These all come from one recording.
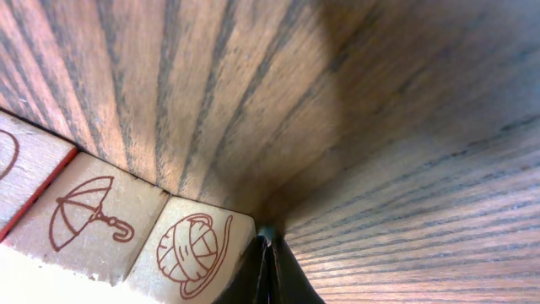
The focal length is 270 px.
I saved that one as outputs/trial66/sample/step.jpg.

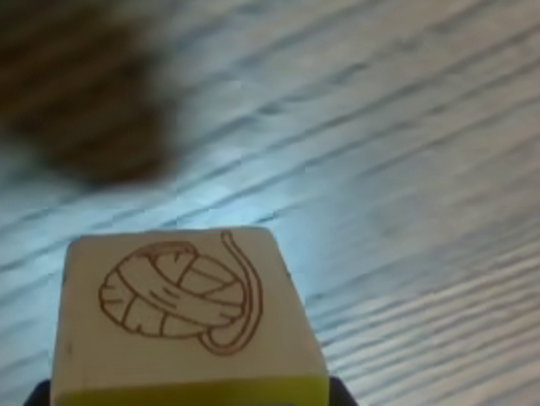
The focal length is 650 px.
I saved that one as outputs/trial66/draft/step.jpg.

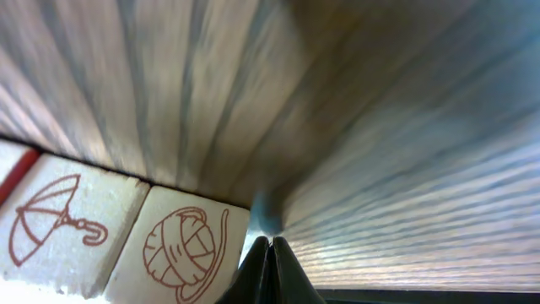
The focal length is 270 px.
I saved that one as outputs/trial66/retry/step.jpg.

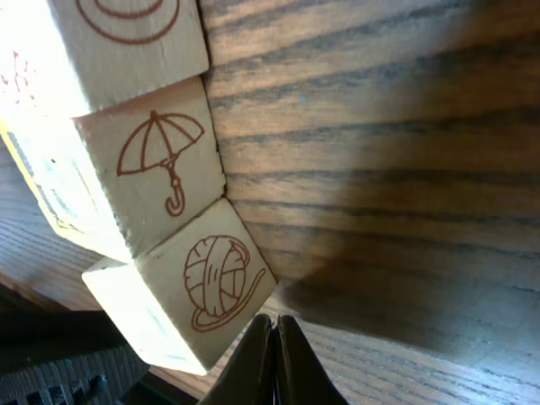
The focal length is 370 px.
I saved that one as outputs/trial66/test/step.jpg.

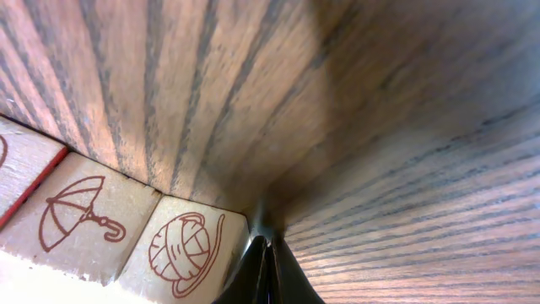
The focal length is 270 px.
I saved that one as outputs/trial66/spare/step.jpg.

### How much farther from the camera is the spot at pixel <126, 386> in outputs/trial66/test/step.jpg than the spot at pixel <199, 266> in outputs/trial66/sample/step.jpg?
3.9 centimetres

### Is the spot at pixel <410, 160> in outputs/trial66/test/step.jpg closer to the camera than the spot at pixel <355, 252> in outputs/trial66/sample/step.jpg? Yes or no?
yes

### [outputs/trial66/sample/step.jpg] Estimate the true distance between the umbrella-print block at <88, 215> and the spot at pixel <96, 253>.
1.1 centimetres

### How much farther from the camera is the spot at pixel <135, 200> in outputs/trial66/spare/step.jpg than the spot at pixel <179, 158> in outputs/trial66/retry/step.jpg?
2.2 centimetres

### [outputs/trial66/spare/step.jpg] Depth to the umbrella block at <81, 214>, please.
7.5 centimetres

